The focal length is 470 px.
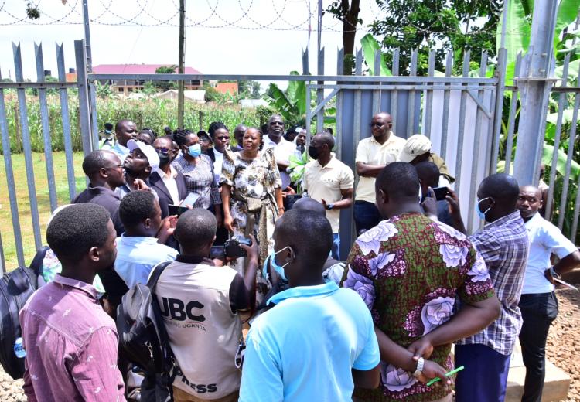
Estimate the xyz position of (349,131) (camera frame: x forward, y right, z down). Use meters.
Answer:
(5.02, 0.65, -0.75)

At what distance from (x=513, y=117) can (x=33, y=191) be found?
494cm

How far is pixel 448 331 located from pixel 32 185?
3.57 metres

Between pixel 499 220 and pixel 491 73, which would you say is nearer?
pixel 499 220

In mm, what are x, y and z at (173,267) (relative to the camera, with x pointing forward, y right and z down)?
(2332, -583, 331)

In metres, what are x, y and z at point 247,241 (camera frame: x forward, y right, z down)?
(2.79, -0.25, 0.24)

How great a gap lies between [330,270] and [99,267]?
1.02 meters

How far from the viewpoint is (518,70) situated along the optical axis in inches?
195

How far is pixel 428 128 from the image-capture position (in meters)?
5.08

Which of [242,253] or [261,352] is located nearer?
[261,352]

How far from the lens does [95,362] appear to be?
163cm

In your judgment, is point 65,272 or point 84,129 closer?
point 65,272

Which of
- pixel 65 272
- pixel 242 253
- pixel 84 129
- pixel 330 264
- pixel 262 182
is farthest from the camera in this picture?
pixel 262 182

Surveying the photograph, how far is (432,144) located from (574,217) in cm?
202

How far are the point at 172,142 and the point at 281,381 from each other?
3888mm

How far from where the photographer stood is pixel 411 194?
205cm

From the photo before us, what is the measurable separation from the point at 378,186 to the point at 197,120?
22417mm

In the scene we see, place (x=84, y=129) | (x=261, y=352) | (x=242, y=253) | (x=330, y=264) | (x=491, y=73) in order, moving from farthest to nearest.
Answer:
(x=491, y=73), (x=84, y=129), (x=242, y=253), (x=330, y=264), (x=261, y=352)

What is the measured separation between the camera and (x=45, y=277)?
8.01ft

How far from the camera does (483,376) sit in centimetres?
238

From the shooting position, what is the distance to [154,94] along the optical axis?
33938 millimetres

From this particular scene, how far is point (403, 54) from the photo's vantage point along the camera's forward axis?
42.0ft

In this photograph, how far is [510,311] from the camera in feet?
8.07
